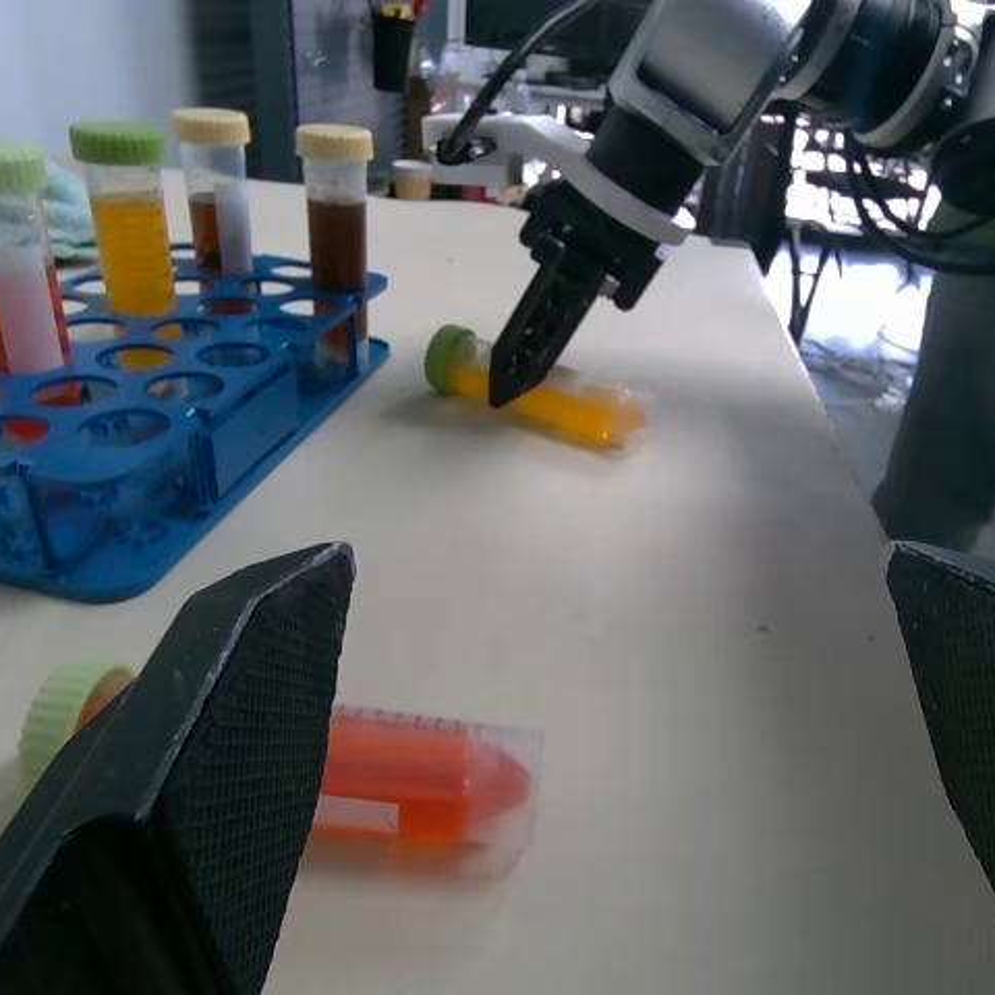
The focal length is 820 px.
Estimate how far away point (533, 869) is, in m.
0.189
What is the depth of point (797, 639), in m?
0.272
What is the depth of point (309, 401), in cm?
37.9
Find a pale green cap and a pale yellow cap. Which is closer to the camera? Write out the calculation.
Pale green cap: at (100, 144), depth ≈ 31.5 cm
Pale yellow cap: at (340, 144), depth ≈ 37.1 cm
Comparison: 31.5 < 37.1
Closer to the camera: pale green cap
